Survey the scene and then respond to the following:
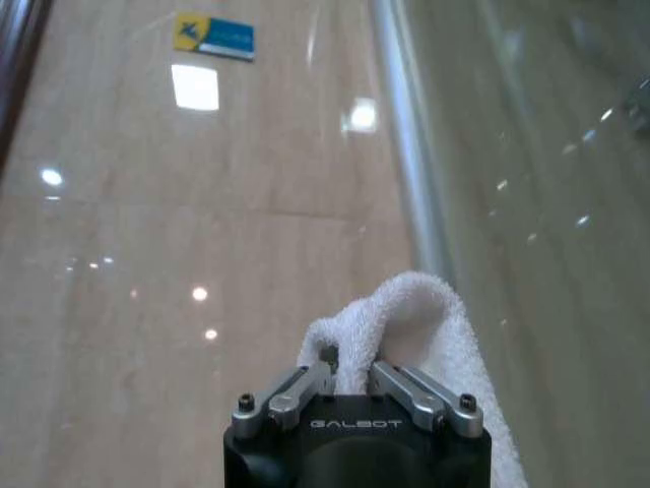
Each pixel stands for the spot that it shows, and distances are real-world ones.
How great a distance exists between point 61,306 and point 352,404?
405mm

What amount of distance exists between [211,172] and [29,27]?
0.315m

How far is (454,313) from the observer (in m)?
0.192

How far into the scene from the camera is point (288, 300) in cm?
46.0

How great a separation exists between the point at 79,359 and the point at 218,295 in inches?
6.28

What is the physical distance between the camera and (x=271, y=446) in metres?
0.120

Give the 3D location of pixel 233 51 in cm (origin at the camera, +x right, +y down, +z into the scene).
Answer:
(-17.3, -26.9, 58.9)

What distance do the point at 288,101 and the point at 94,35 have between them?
32.3 cm

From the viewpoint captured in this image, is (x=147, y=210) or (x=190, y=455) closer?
(x=190, y=455)

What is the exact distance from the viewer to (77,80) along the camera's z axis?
0.498 meters

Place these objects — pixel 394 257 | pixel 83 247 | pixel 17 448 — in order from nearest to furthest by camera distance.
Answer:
pixel 17 448
pixel 83 247
pixel 394 257

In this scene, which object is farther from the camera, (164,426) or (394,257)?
(394,257)

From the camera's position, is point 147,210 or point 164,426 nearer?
point 164,426

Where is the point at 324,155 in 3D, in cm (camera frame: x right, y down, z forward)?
(-0.8, -12.5, 57.1)

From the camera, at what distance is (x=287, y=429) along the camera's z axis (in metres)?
0.128

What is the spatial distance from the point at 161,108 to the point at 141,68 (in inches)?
2.80

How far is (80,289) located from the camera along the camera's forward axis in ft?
1.300

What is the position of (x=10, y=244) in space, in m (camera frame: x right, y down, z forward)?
(-0.385, -0.007, 0.395)

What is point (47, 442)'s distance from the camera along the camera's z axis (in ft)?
1.110

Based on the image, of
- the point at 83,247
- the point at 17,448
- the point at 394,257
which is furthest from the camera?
the point at 394,257

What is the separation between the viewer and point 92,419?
35.5cm

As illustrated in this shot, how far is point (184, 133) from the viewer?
1.674ft
